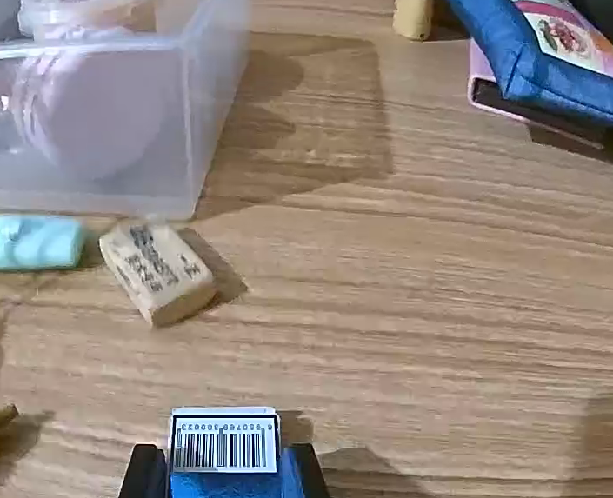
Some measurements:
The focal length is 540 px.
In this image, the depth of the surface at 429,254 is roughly 19 centimetres.
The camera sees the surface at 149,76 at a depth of 15 centimetres.
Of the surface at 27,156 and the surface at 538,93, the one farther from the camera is the surface at 538,93.
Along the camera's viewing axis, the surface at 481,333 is 17 centimetres out.
